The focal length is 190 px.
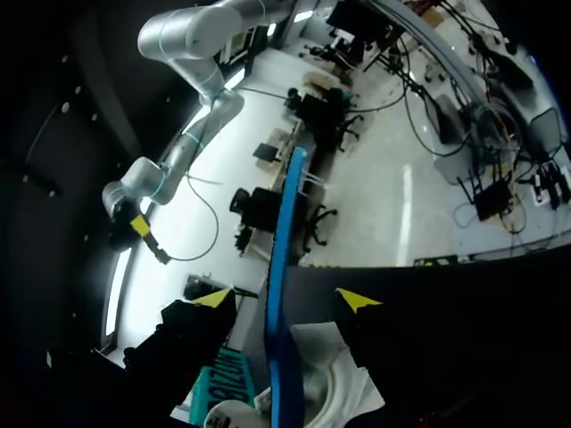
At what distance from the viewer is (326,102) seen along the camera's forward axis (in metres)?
2.559

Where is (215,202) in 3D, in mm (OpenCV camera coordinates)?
(-1146, -262, 2901)

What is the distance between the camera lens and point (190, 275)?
7.867 ft

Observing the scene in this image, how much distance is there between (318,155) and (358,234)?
2446 mm

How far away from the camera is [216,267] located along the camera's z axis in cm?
271.0

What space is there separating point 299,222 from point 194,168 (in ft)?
6.975

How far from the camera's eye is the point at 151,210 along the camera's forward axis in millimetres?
2572

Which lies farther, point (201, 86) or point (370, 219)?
point (370, 219)

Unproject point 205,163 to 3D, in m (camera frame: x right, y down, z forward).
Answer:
(-1.402, -0.965, 2.974)

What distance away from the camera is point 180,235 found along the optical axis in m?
2.643

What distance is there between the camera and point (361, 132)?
2229 mm

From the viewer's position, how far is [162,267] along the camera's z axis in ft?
8.067

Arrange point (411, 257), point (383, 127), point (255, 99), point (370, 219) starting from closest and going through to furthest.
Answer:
1. point (411, 257)
2. point (370, 219)
3. point (383, 127)
4. point (255, 99)

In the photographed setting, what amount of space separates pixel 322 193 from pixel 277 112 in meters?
2.226

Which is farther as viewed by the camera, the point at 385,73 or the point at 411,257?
the point at 385,73

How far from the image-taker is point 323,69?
11.704 feet

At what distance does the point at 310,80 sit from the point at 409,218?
2916mm

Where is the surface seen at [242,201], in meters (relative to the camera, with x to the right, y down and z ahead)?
(-0.435, -0.168, 1.826)

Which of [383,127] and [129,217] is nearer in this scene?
[129,217]

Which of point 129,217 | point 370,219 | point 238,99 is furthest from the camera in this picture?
point 370,219

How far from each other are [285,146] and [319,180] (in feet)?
2.962

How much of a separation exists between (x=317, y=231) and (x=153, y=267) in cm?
260.6

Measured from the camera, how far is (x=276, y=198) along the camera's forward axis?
191.0cm
